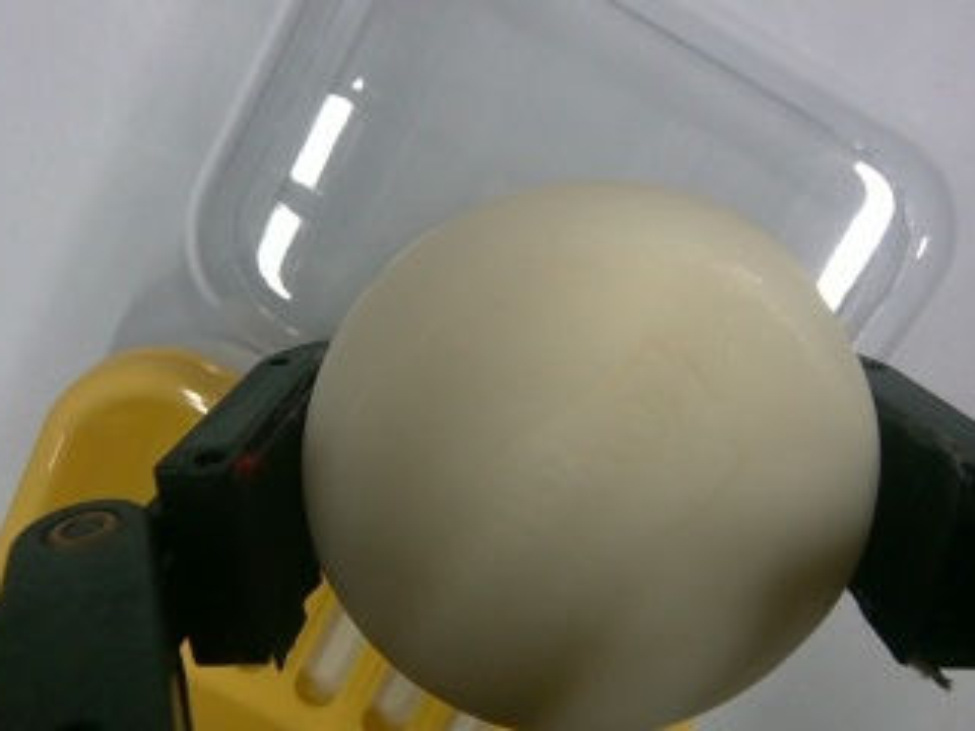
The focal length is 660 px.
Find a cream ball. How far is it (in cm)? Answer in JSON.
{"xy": [592, 434], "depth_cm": 6.9}
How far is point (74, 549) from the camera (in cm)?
6.3
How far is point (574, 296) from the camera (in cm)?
6.8
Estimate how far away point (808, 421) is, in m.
0.071
